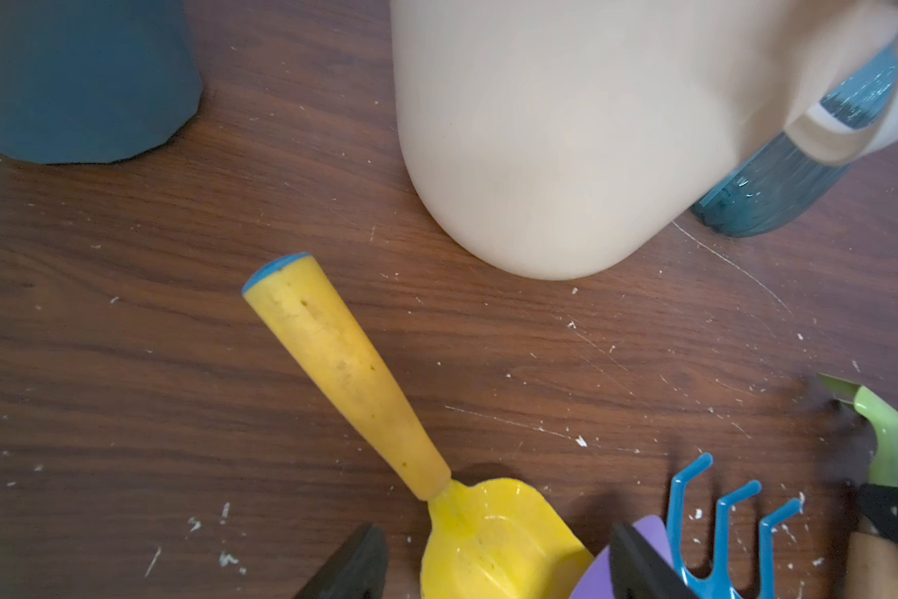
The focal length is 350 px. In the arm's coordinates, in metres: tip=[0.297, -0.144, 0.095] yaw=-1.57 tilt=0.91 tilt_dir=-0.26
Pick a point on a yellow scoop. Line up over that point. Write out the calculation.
Yellow scoop: at (496, 550)
Where the gripper would land: (447, 515)
Error right in the picture: about 0.024 m
Error up in the picture: about -0.015 m
Picture right, in the arm's axes = (cos(yaw), sin(yaw)) = (cos(-1.57), sin(-1.57)) = (0.001, -1.000)
Picture up, in the arm's axes = (-sin(yaw), cos(yaw)) = (1.000, 0.001)
Move = error right * picture right + error up * picture up = 0.024 * (0.001, -1.000) + (-0.015) * (1.000, 0.001) = (-0.015, -0.024) m
Target = tip + move = (0.297, -0.144) + (-0.015, -0.024) = (0.282, -0.168) m
Length of the move = sqrt((-0.015)^2 + (-0.024)^2) = 0.028 m
Lined up before the move (within 0.02 m)? 0.028 >= 0.02, so no
